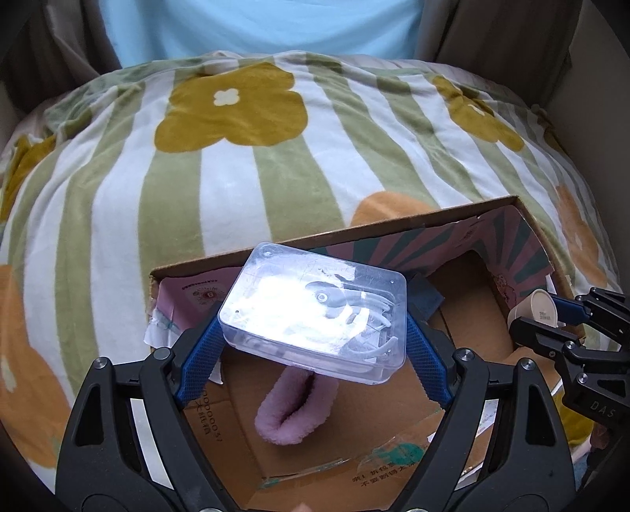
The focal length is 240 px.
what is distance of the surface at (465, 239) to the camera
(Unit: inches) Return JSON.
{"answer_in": 8.1}
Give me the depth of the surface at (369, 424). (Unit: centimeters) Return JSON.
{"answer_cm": 16.3}
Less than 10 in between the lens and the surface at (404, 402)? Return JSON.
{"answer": true}
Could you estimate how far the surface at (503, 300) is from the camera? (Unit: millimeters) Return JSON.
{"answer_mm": 213}
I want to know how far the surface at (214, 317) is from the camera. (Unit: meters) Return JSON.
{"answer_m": 0.094}
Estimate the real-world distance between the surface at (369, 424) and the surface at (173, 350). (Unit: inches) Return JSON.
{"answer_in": 7.1}
